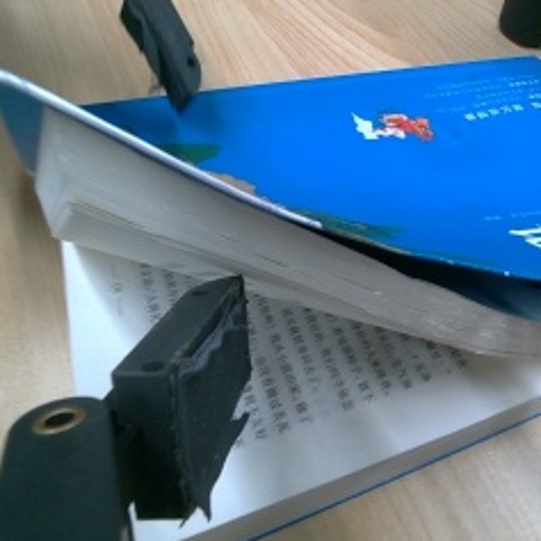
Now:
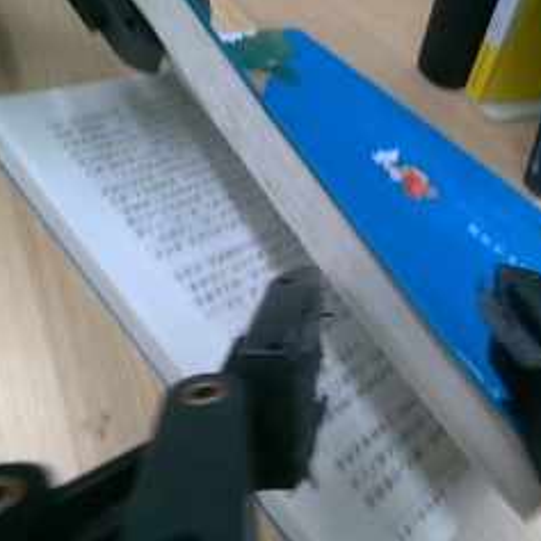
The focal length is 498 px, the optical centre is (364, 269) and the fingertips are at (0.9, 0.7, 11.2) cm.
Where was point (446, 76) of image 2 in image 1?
[529, 36]
